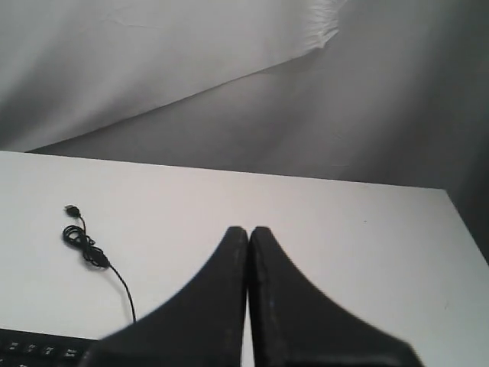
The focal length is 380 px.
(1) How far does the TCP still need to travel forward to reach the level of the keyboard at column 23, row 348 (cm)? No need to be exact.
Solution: 20 cm or so.
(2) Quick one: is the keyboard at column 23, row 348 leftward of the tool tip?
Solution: Yep
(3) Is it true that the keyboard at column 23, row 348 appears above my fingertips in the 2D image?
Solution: Nope.
